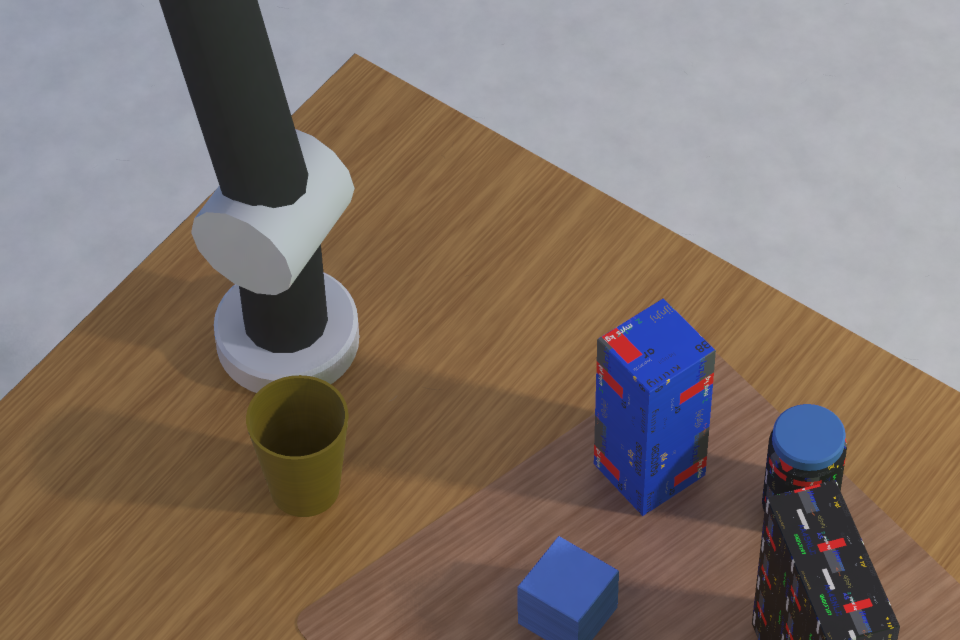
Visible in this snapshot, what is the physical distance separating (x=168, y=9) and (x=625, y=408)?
20.79 inches

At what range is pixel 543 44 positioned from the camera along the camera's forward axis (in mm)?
3912

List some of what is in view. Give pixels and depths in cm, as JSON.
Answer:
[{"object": "cup", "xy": [299, 442], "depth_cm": 269.8}, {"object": "cube", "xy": [567, 594], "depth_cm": 255.4}]

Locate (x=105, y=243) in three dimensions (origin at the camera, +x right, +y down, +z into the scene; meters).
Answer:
(-0.469, -0.096, 3.723)

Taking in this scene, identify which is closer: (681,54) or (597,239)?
(597,239)

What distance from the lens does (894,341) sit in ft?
11.860

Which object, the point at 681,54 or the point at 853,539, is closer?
the point at 853,539

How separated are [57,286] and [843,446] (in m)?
1.393

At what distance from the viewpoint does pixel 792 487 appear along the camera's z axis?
2598mm

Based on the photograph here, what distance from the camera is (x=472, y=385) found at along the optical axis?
9.078 feet

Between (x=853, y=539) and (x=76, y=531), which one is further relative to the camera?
(x=76, y=531)

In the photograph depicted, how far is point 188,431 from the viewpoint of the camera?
8.991 feet

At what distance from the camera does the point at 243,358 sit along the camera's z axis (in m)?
2.746

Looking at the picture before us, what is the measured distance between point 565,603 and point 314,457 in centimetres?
25.3

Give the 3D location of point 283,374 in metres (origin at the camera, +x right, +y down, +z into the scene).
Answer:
(-0.181, 0.050, 2.734)

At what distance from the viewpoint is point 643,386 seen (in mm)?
2525

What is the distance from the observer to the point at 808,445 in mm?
2577

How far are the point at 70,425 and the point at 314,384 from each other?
25.9 cm
